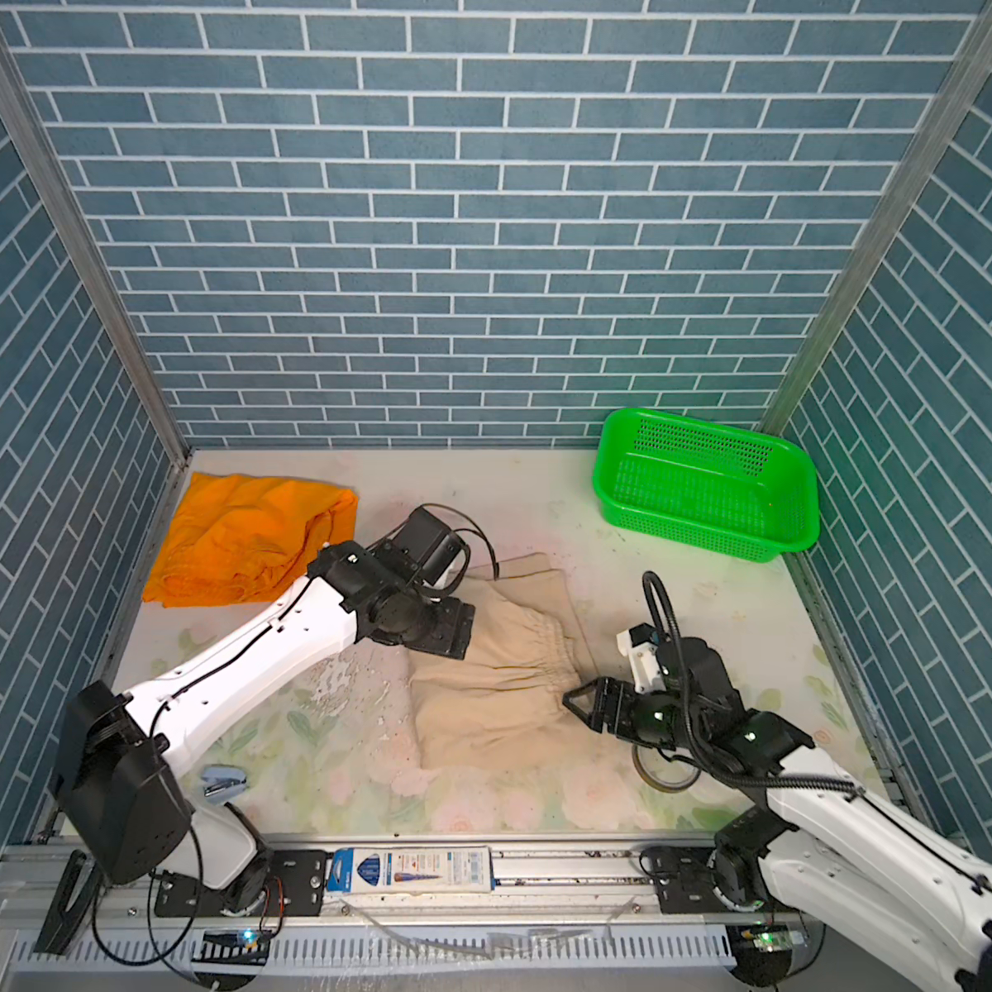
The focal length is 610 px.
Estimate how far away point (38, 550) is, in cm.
85.3
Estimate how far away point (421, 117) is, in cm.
81.3
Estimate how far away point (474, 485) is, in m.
1.20
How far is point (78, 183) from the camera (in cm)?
88.2
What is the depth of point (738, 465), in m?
1.18
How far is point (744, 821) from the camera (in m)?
0.69
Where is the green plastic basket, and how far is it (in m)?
(724, 491), 1.180 m
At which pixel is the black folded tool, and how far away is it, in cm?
(61, 926), 70.4 cm
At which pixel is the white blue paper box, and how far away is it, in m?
(350, 870), 0.753 m
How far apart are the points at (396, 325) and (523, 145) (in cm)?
34.6
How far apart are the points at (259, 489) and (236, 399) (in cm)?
20.0
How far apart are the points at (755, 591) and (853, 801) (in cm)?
56.7
